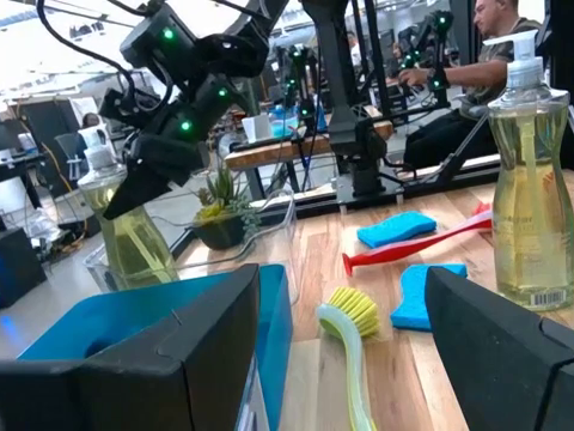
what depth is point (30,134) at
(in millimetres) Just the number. 4209
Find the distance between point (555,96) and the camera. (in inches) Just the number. 11.9
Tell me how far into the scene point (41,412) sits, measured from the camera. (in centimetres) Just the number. 3.7
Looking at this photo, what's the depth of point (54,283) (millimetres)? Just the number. 3267
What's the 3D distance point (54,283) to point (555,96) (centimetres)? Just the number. 369.4
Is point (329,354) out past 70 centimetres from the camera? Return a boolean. False
